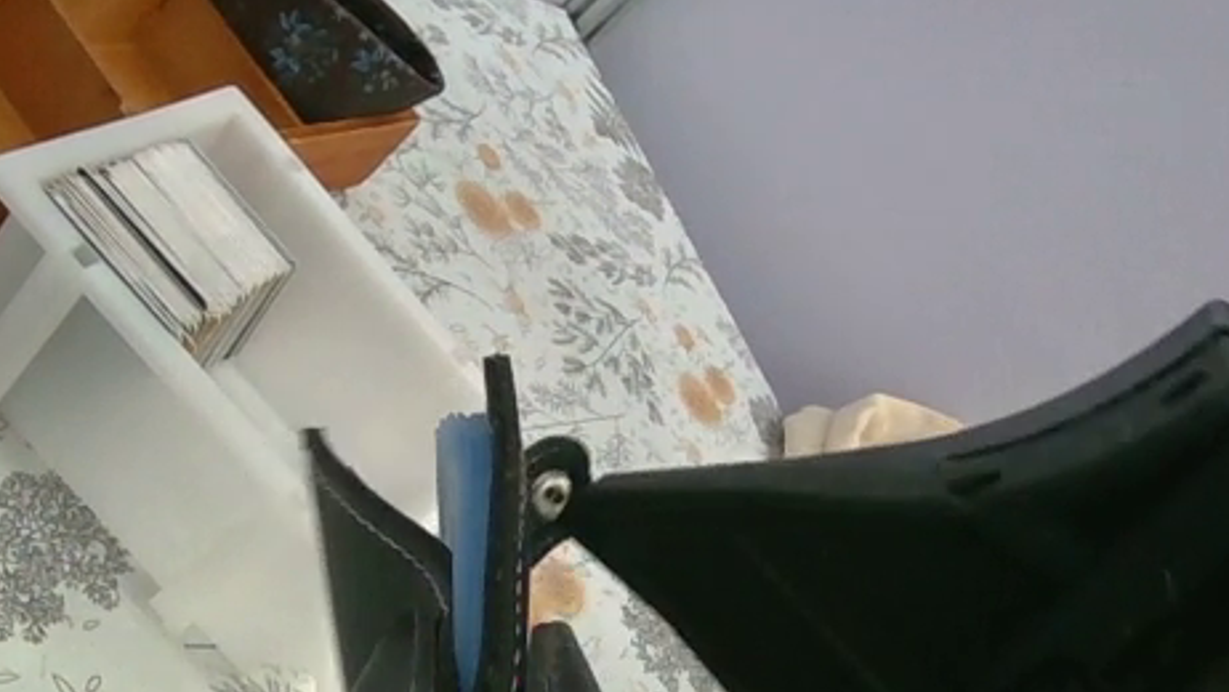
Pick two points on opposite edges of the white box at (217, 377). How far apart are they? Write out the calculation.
Real span ~ 12.9 cm
Endpoints: (86, 500), (364, 240)
Span in pixels = sqrt((364 - 86)**2 + (500 - 240)**2) = 381 px
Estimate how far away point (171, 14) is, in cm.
47.9
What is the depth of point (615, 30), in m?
0.938
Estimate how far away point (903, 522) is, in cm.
19.3
